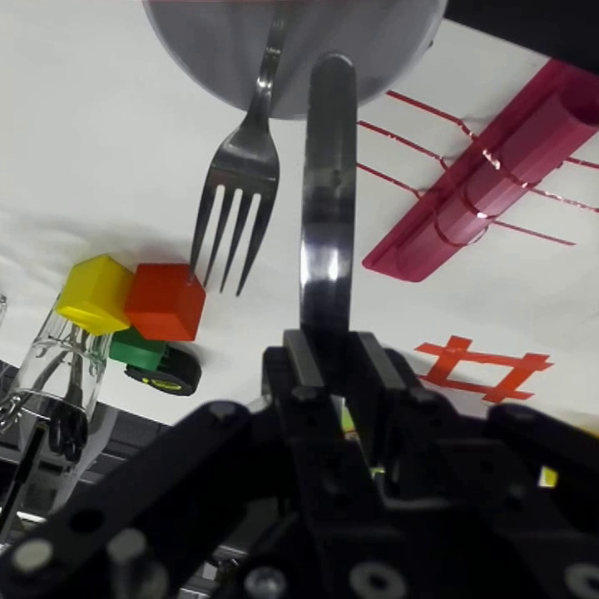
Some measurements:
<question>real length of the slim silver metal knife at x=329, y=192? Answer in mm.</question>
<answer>79</answer>
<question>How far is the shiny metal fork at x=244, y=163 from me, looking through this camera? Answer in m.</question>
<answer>0.198</answer>
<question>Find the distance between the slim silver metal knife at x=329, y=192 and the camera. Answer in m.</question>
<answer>0.161</answer>
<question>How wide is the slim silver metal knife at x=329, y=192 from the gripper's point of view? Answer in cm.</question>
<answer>1.5</answer>
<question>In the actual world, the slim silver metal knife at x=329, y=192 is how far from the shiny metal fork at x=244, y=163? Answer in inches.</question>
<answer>1.8</answer>
